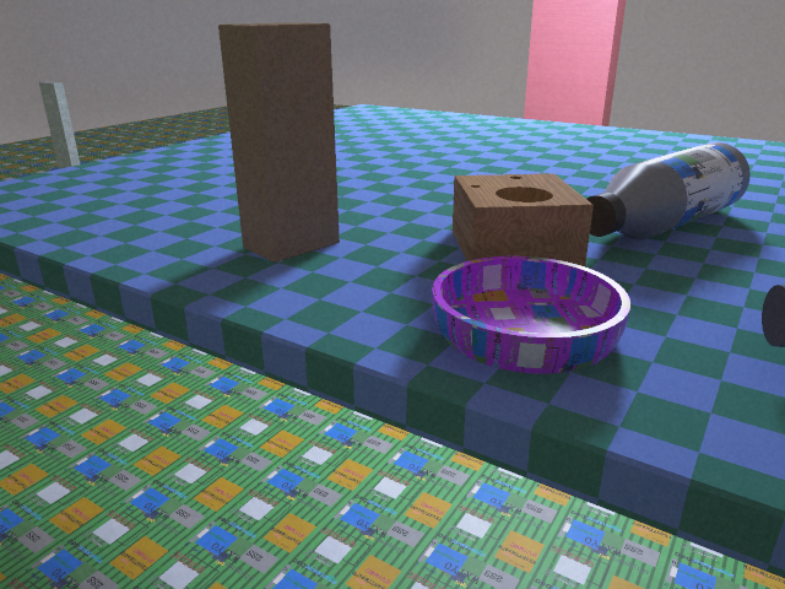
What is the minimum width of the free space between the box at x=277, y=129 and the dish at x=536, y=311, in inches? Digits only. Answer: 5
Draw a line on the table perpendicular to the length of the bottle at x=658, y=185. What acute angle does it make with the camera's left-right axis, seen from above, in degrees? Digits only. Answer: 51
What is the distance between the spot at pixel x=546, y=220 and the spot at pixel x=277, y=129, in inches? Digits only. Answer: 7
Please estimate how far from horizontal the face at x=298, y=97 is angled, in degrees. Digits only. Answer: 90
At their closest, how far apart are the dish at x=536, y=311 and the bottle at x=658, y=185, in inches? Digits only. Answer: 3
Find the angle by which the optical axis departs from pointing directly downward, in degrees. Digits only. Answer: 65
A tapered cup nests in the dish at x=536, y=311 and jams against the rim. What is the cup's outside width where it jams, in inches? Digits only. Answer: 4
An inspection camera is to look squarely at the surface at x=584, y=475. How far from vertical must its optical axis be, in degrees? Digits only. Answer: 90
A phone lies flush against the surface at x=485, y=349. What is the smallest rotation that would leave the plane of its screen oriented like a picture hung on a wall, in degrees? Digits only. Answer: 11
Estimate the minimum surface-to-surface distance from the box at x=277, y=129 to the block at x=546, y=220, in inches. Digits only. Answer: 4
